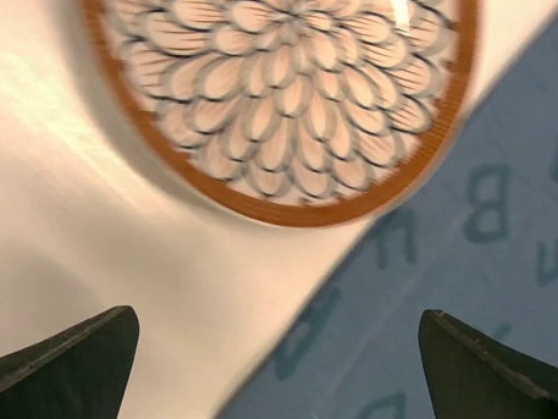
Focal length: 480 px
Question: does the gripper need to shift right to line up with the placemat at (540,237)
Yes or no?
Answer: yes

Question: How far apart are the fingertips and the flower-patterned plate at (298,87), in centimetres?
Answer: 14.6 cm

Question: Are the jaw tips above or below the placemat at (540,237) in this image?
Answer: below

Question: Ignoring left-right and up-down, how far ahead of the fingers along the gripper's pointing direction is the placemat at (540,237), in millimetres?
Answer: 171 mm

